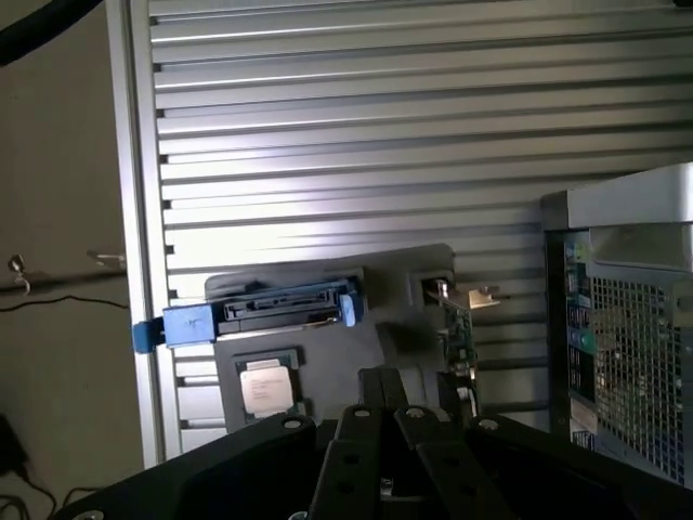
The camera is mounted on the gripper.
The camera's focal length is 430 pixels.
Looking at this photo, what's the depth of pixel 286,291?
228 mm
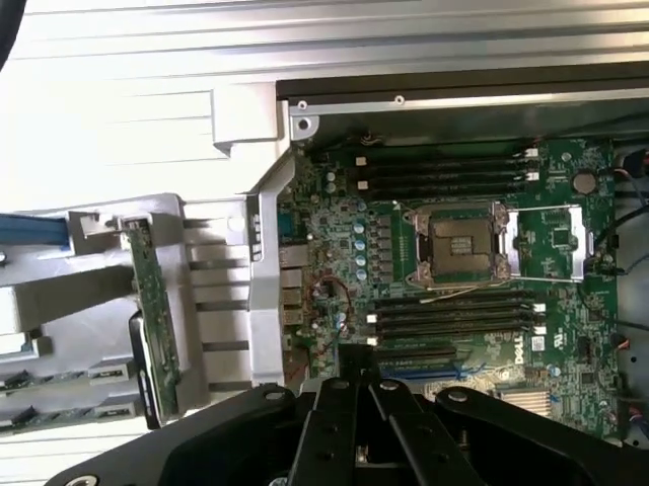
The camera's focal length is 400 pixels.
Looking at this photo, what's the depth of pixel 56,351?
375 mm
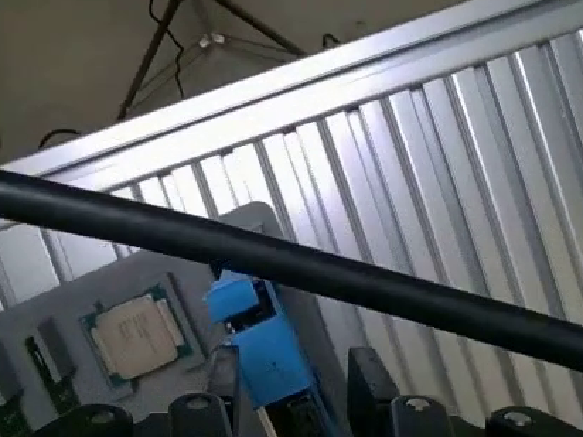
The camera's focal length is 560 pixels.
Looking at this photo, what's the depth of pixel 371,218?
342 mm
